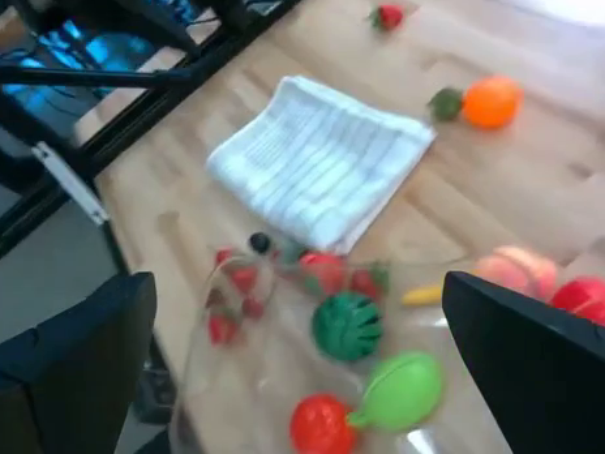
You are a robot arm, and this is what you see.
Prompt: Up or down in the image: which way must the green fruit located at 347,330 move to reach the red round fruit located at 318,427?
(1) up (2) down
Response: 2

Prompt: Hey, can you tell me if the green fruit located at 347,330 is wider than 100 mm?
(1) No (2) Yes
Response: 1

